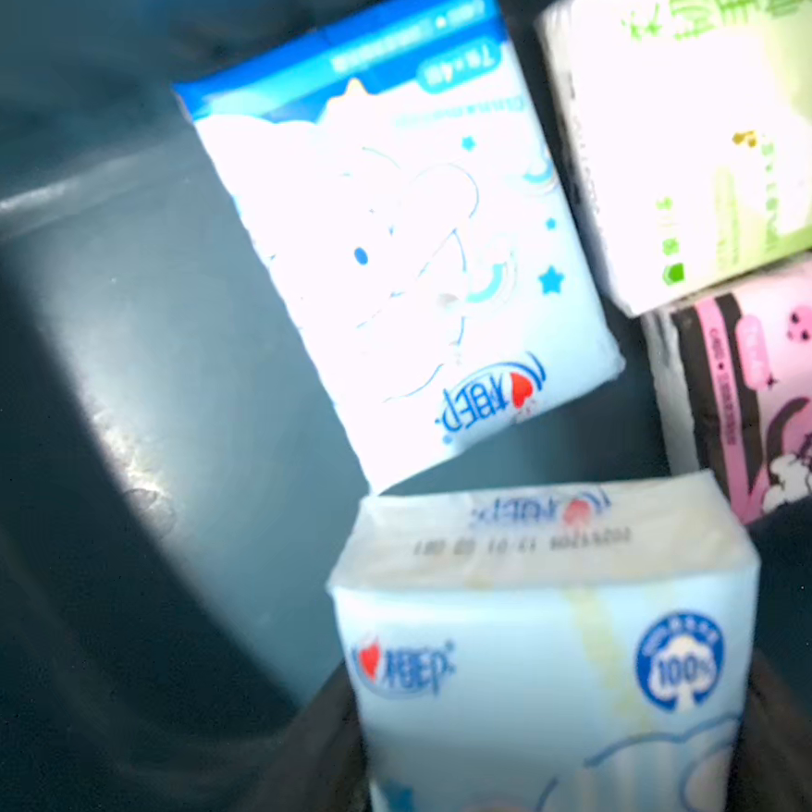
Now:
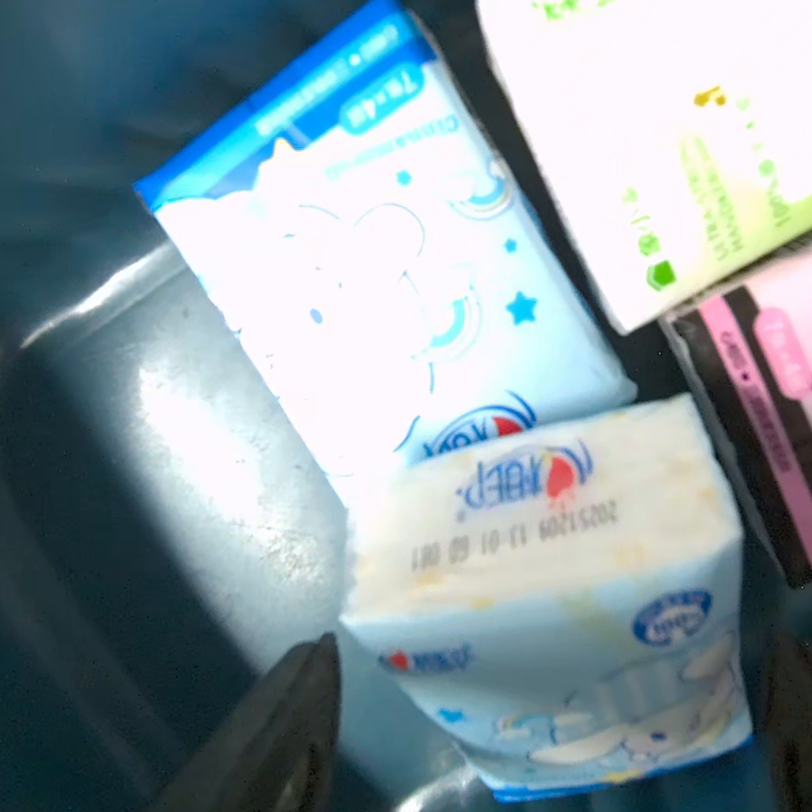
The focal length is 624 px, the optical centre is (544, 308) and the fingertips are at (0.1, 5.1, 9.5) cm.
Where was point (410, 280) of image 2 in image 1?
[457, 238]
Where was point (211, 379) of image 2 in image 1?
[186, 290]
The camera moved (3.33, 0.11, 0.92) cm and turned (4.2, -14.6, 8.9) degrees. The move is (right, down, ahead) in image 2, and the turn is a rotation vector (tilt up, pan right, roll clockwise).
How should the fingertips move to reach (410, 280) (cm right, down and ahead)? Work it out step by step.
In image 1: (457, 238)
Lens distortion: small
Corrected for the turn = (457, 238) rotated by (-4.2, 14.6, -8.9) degrees = (610, 286)
Parallax in x = 610 − 410 = 200 px
Pixels from centre = 610 − 544 = 66 px
Depth = (focal length × move right − pixels from centre × move ahead) ÷ parallax = (624 × 3.33 − 66 × 0.92) ÷ 200 = (2077.92 − 60.72) ÷ 200 = 2017.2 ÷ 200 = 10.1 cm
Right of the camera = (x − centre x) × depth ÷ focal length = (410 − 544) × 10.1 ÷ 624 = -2.2 cm
Down from the camera = (y − centre y) × depth ÷ focal length = (280 − 308) × 10.1 ÷ 624 = -0.5 cm
Offset = (right, down, depth) − fingertips = (-2.2, -0.5, 10.1) − (0.1, 5.1, 9.5) = (-2.3, -5.6, 0.6) cm
Between the fingers? no
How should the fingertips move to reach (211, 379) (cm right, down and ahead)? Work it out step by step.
In image 1: (186, 290)
Lens distortion: small
Corrected for the turn = (186, 290) rotated by (-4.2, 14.6, -8.9) degrees = (377, 374)
Parallax in x = 377 − 211 = 166 px
Pixels from centre = 377 − 544 = -167 px
Depth = (focal length × move right − pixels from centre × move ahead) ÷ parallax = (624 × 3.33 − (-167) × 0.92) ÷ 166 = (2077.92 − (-153.64)) ÷ 166 = 2231.56 ÷ 166 = 13.4 cm
Right of the camera = (x − centre x) × depth ÷ focal length = (211 − 544) × 13.4 ÷ 624 = -7.2 cm
Down from the camera = (y − centre y) × depth ÷ focal length = (379 − 308) × 13.4 ÷ 624 = 1.5 cm
Offset = (right, down, depth) − fingertips = (-7.2, 1.5, 13.4) − (0.1, 5.1, 9.5) = (-7.3, -3.6, 3.9) cm
Between the fingers? no
